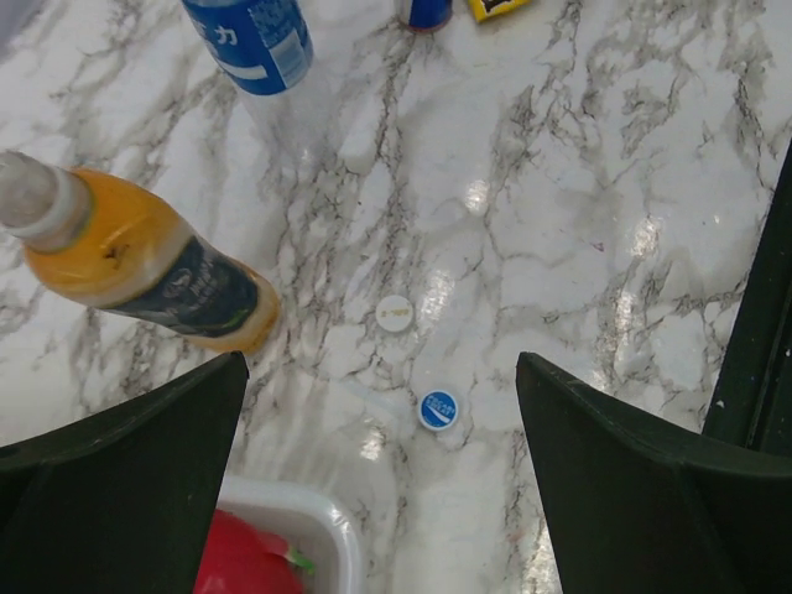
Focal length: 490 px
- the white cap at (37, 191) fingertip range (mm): 147
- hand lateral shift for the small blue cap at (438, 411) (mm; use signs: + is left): -34
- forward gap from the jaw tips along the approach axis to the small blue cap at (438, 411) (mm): 78
